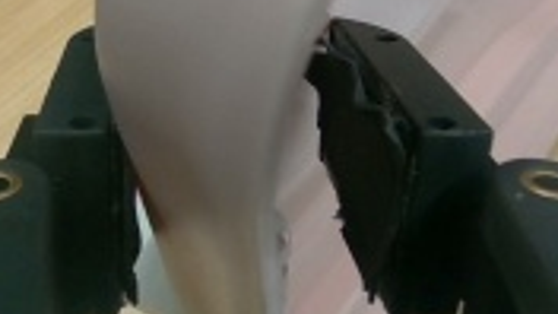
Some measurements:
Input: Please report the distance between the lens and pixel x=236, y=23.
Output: 2.8 inches
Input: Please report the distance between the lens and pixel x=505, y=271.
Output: 3.0 inches
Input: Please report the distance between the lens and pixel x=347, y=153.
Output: 4.1 inches
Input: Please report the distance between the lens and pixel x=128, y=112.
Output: 3.2 inches
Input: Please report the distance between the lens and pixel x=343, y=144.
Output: 4.1 inches
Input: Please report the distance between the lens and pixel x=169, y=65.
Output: 3.0 inches
